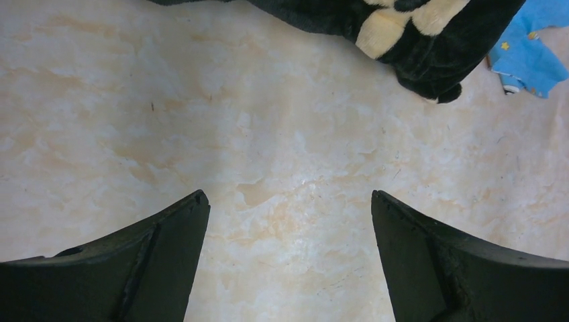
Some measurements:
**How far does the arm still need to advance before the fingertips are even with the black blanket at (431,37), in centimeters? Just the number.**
17.8

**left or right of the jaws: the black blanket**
right

